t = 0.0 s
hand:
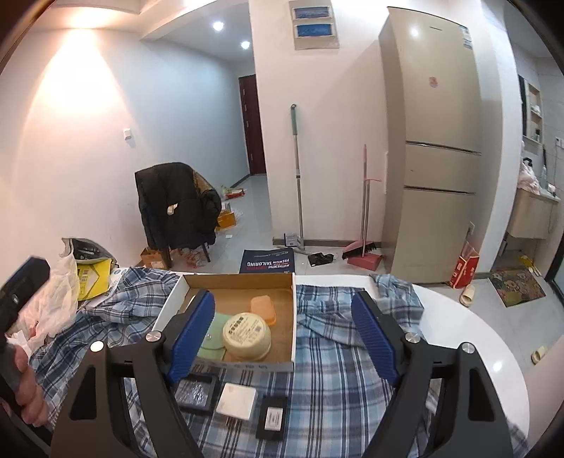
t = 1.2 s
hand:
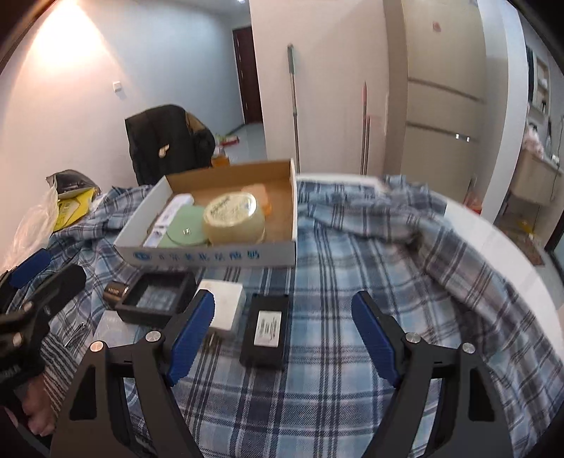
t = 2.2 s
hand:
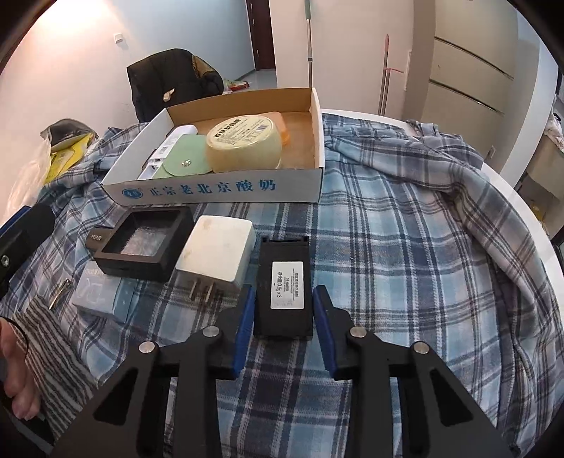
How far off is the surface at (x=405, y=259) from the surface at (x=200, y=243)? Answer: Roughly 0.152 m
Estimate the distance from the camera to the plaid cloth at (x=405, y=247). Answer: Roughly 0.152 m
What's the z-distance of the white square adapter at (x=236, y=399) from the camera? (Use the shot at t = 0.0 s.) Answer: Roughly 0.217 m
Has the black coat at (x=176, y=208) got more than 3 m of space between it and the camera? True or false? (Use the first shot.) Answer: False
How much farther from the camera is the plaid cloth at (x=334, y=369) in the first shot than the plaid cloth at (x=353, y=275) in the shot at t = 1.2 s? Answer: 0.050 m
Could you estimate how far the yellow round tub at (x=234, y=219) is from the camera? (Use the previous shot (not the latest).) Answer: Roughly 0.222 m
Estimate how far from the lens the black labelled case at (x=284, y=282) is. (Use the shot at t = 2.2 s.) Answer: Roughly 0.127 m
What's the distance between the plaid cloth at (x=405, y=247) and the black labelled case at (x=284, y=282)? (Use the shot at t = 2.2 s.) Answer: Roughly 0.102 m
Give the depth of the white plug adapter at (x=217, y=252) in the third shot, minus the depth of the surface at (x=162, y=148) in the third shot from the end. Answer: -1.866 m
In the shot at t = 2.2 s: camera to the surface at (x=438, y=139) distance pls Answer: Roughly 0.206 m
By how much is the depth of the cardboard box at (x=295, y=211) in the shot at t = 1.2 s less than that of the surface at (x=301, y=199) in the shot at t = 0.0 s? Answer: 1.427 m
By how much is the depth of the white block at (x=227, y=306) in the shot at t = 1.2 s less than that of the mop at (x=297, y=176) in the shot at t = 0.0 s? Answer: 1.410 m
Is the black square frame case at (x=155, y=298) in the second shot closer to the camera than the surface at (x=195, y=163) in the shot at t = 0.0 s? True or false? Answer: True
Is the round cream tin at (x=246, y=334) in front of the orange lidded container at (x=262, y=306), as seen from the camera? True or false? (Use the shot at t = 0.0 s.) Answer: True
